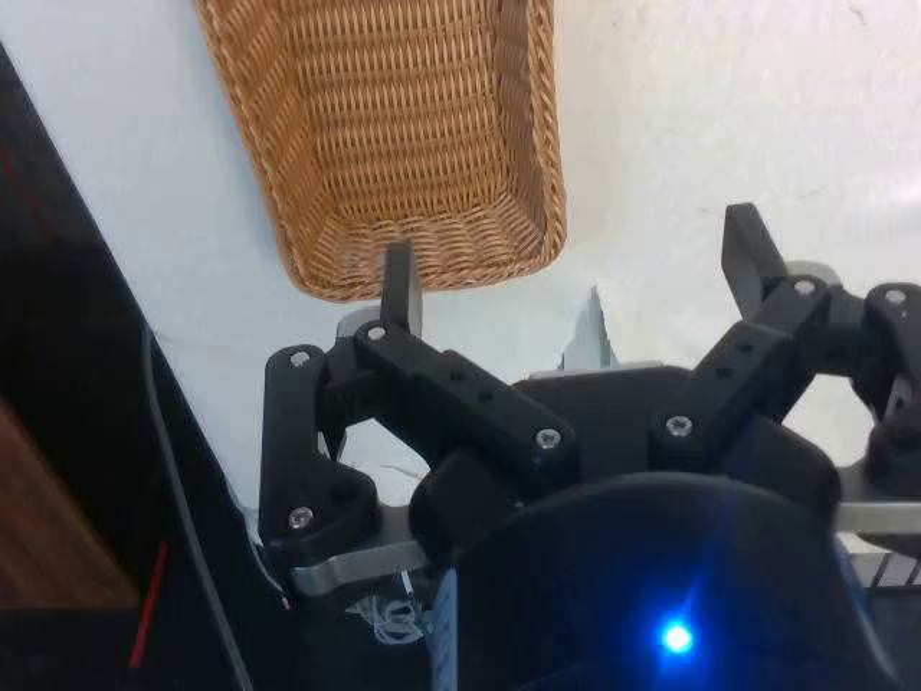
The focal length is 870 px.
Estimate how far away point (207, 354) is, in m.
0.764
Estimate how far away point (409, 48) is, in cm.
53.8
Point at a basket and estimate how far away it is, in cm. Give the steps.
Location: (397, 118)
Edges: (249, 151), (555, 133)
Size in pixels = √((555 − 249)² + (151 − 133)²) = 307 px
Real size ≈ 18.6 cm
Depth = focal length × real size / size in pixels = 870 × 18.6 / 307 = 52.7 cm
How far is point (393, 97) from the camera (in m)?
0.562
